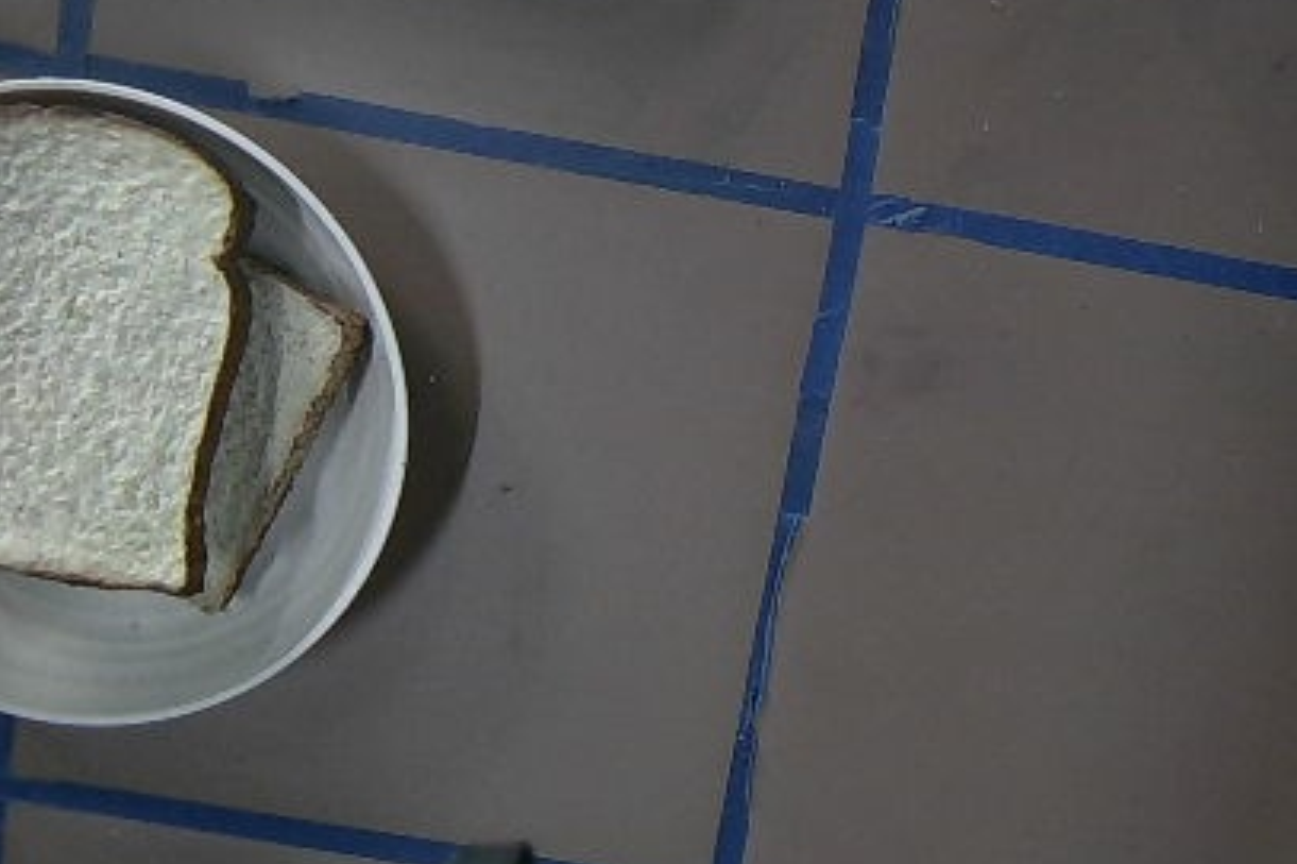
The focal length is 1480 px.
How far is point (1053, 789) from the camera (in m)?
0.499
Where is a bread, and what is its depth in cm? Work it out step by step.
Position in the image: (46, 333)
Opposite edges: (6, 566), (82, 110)
Size in pixels = sqrt((82 - 6)**2 + (566 - 110)**2) = 462 px
Real size ~ 13.5 cm
Depth = focal length * real size / size in pixels = 1480 * 13.5 / 462 = 43.2 cm
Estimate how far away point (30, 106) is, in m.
0.441
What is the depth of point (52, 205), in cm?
43.6
